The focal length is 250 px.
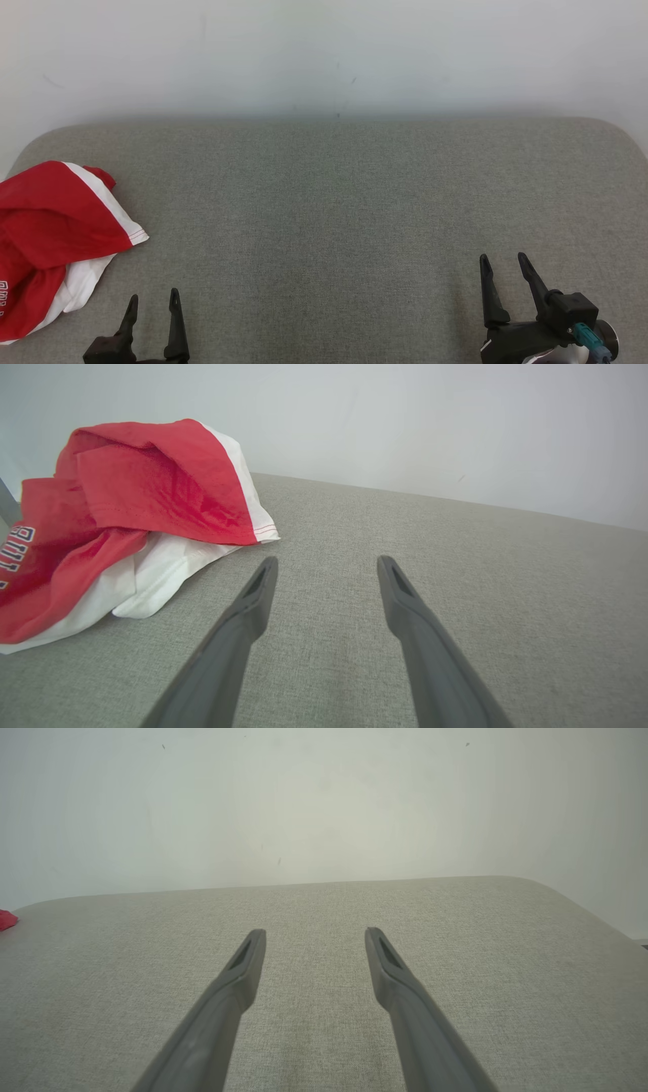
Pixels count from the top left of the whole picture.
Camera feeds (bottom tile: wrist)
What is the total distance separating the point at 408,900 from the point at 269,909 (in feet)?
0.664

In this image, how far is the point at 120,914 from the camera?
0.377 metres

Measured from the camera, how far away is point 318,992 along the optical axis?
0.220m

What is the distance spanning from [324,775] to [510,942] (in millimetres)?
443

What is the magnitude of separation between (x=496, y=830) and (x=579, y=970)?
413mm

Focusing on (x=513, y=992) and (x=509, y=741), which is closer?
(x=513, y=992)

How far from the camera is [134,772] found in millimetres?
497

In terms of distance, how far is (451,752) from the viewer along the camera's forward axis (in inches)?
17.98

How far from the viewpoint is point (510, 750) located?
44.7cm

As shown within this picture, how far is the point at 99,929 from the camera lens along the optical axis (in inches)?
13.27

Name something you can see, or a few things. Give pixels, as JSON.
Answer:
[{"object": "garment", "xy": [6, 919]}]

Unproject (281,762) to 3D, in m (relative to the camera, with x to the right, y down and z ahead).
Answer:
(-0.086, -0.329, 0.480)

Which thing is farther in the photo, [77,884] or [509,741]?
[77,884]

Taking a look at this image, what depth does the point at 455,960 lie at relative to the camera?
24.2 centimetres

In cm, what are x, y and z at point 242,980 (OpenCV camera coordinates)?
(-2.9, 1.8, 8.5)

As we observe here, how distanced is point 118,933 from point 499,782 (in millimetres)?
712

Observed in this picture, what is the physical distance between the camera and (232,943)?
28.8 centimetres

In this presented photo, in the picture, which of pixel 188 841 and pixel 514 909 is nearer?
pixel 514 909
